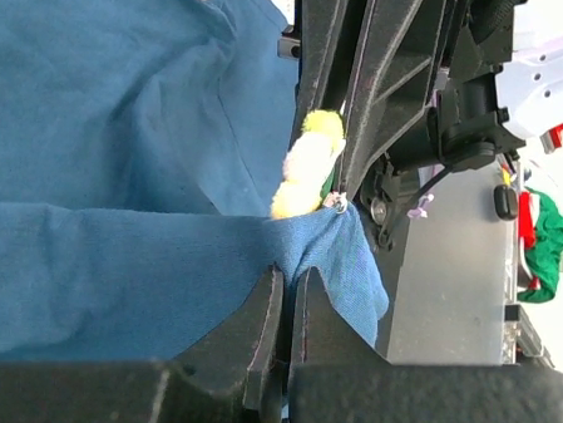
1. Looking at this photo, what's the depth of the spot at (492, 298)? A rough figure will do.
Somewhere near 31in.
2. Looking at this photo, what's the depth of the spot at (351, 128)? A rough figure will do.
Somewhere near 6in.
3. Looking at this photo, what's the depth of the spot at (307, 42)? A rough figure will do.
Somewhere near 7in.
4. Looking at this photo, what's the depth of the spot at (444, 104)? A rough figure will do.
Somewhere near 19in.
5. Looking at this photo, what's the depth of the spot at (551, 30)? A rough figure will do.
Somewhere near 12in.
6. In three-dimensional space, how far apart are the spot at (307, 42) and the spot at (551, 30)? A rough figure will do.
roughly 8in
